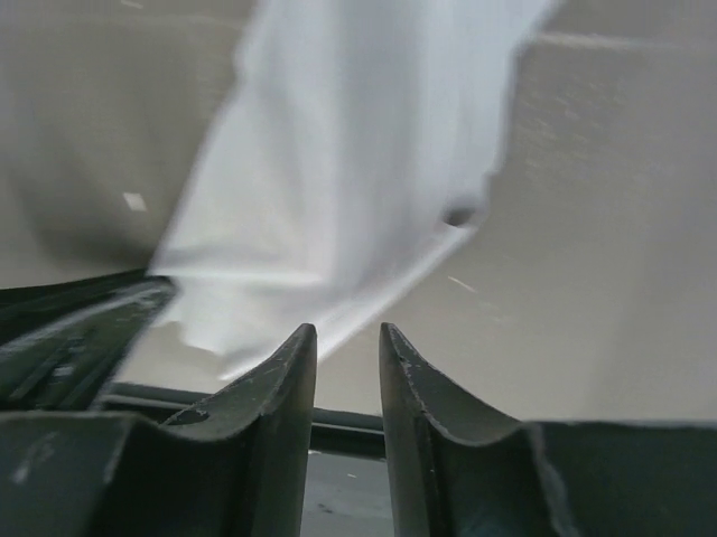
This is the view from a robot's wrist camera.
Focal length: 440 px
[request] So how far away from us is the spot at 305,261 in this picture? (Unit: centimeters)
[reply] 18.1 cm
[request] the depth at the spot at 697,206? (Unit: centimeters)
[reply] 14.5 cm
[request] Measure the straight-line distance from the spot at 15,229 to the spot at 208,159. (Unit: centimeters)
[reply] 10.6 cm
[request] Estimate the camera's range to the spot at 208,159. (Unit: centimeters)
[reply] 16.0 cm
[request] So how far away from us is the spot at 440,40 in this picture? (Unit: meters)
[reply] 0.127 m
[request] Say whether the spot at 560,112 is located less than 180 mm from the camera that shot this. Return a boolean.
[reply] True
